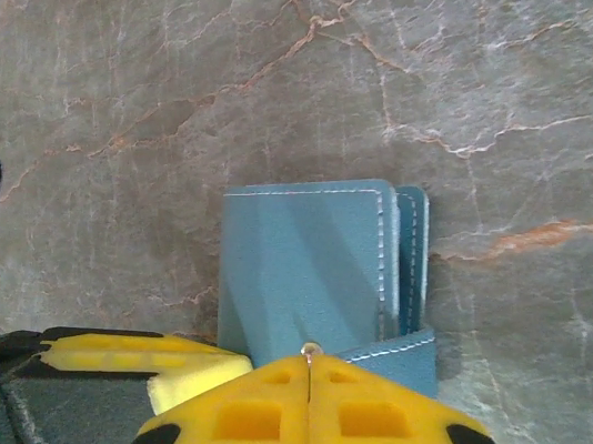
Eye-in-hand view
The depth at the spot at pixel (x=479, y=172) is 12cm.
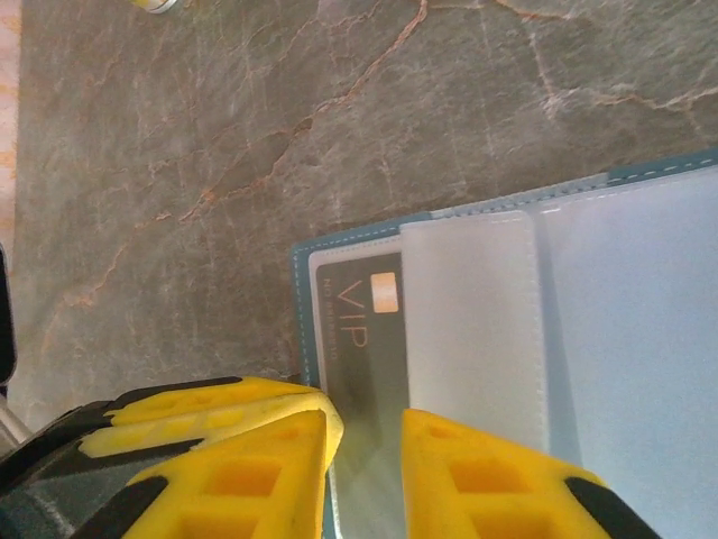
The depth at the spot at pixel (x=505, y=48) is 11cm.
